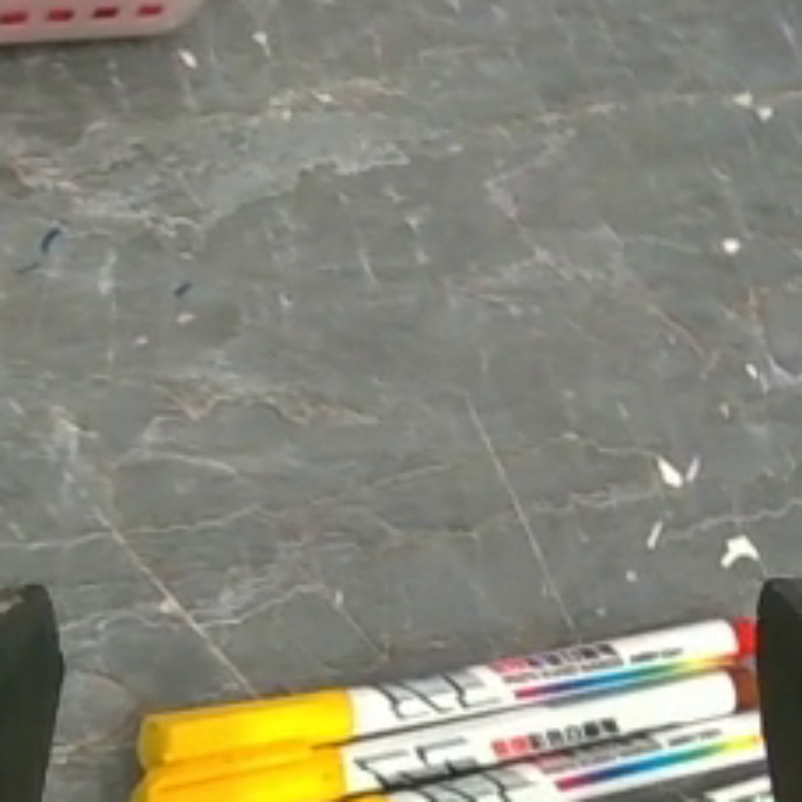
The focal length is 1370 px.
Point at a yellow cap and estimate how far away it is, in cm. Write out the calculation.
Position in the image: (320, 719)
Endpoints: (142, 740), (351, 715)
Apparent span = √((351 − 142)² + (740 − 715)²) = 210 px
True span ≈ 4.1 cm
Depth = focal length × true span ÷ apparent span = 1370 × 4.1 ÷ 210 = 26.7 cm
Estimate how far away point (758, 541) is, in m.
0.336
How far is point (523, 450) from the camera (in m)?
0.326
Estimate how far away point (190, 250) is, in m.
0.321
